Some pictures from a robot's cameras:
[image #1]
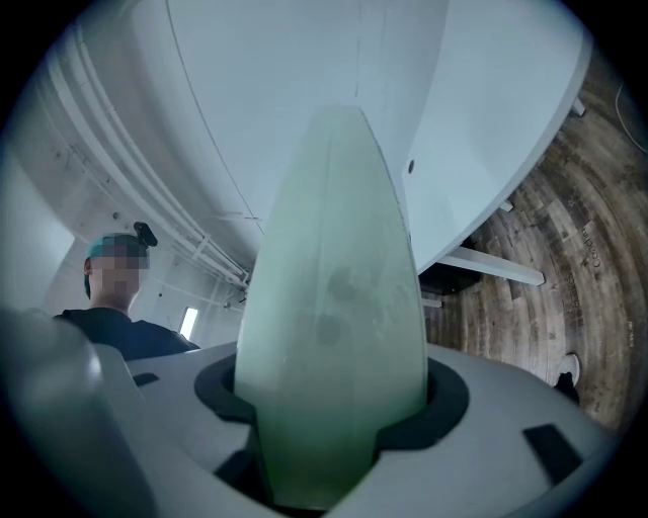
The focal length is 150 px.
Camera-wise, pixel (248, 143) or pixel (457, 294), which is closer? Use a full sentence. Of pixel (248, 143) and pixel (457, 294), the one in front from the camera's view is pixel (248, 143).
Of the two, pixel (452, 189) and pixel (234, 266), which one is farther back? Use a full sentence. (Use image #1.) From the camera's viewpoint, the farther of pixel (452, 189) and pixel (234, 266) is pixel (234, 266).
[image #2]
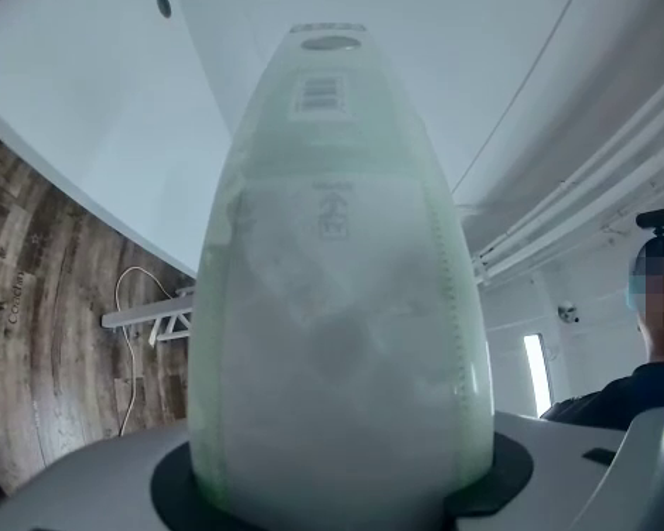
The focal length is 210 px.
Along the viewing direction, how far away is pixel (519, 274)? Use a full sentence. The distance between the lens and pixel (519, 274) is 2039mm.
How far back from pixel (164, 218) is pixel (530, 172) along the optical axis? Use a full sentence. Pixel (530, 172) sits deeper in the scene than pixel (164, 218), by 939mm.
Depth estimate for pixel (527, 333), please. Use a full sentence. The estimated depth of pixel (527, 333) from the camera is 1994mm.
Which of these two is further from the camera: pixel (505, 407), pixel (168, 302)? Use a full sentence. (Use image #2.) Looking at pixel (505, 407) and pixel (168, 302), the one further back is pixel (505, 407).
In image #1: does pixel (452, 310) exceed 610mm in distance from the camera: yes
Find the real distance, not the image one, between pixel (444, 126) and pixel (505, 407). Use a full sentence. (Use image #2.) From pixel (444, 126) to pixel (505, 407) it is 3124mm.
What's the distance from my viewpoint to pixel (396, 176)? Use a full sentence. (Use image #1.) The distance from the camera to pixel (396, 176) is 933mm.
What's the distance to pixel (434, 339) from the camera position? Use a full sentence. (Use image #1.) The estimated depth of pixel (434, 339) from the camera is 1138mm.
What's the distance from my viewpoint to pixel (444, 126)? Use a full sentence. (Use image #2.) The camera depth at pixel (444, 126) is 948mm.
